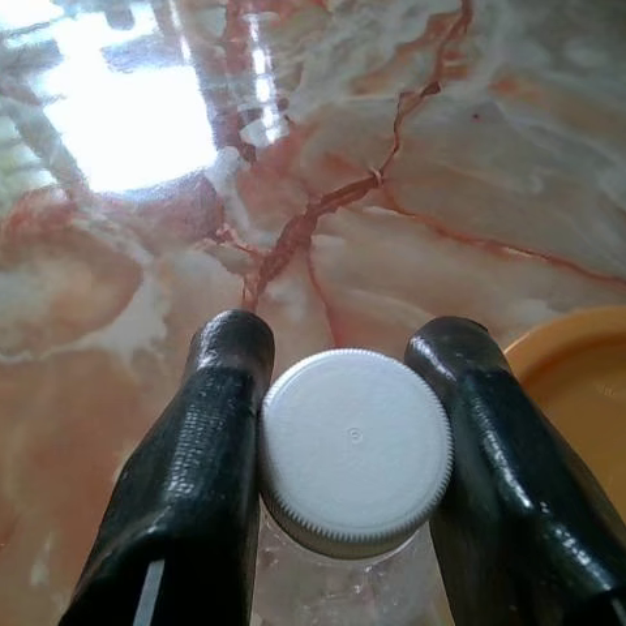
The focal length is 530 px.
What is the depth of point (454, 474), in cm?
7.5
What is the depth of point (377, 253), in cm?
24.5
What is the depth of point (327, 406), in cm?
8.0
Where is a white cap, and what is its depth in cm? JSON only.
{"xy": [355, 450], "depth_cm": 7.6}
